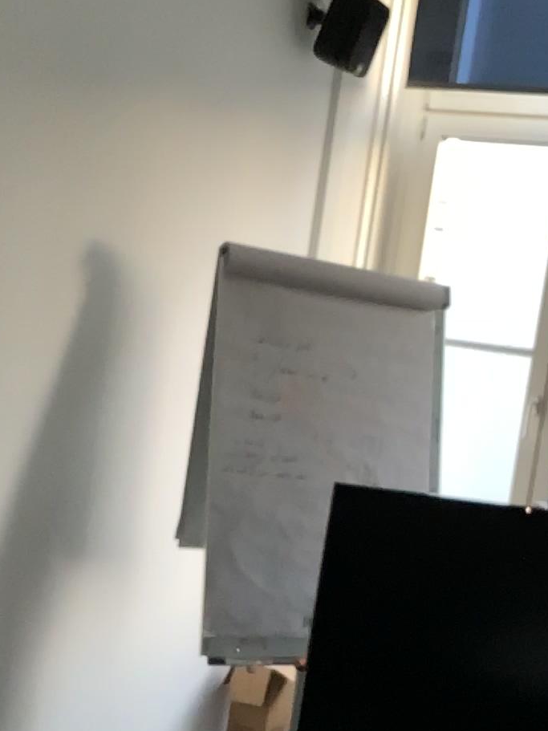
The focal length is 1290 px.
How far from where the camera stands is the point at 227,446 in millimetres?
3327

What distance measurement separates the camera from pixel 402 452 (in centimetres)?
359

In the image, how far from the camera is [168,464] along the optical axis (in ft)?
12.0

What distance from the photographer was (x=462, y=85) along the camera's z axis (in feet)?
14.9

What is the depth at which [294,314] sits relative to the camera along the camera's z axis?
3.48 meters

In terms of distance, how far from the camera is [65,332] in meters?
3.24

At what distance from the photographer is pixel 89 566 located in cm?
349

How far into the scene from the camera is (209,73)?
3.62 meters

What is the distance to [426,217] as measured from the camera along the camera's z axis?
15.8 ft
